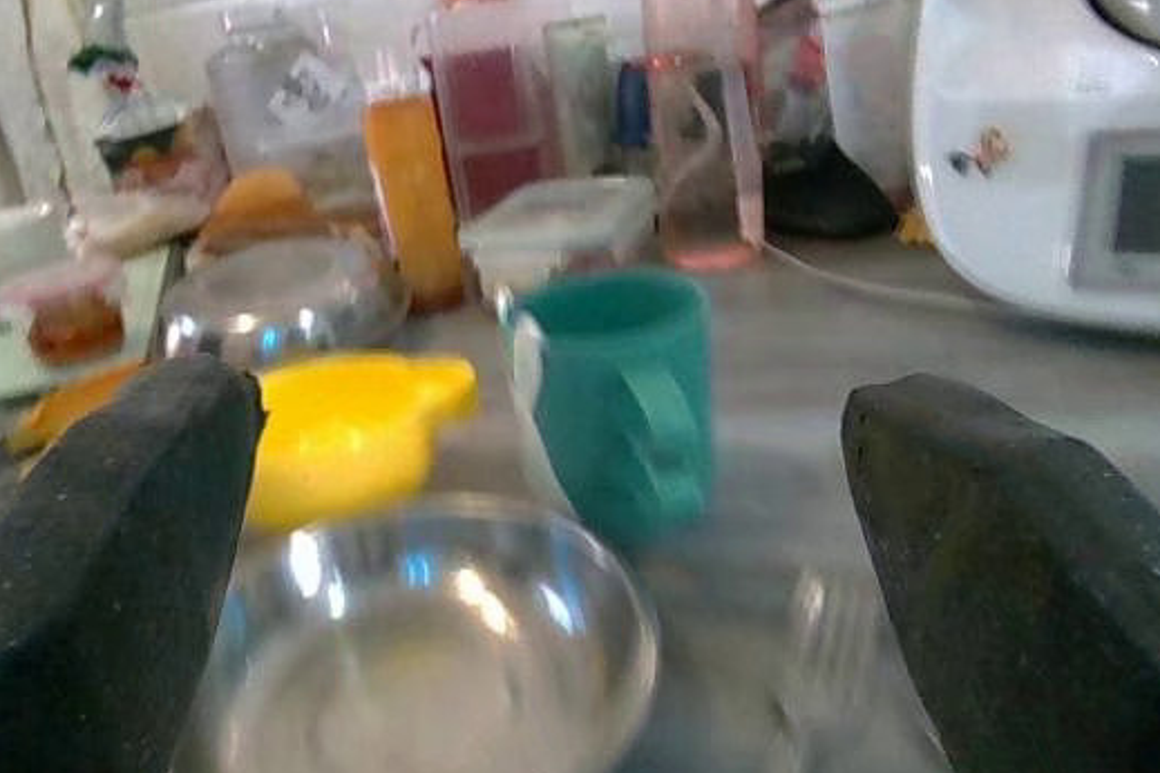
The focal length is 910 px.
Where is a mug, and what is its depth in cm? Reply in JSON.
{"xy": [606, 347], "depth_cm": 30.8}
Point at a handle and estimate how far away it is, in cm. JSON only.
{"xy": [790, 769], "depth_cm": 24.7}
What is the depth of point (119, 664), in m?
0.065
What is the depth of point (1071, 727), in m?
0.064
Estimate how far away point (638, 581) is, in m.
0.287
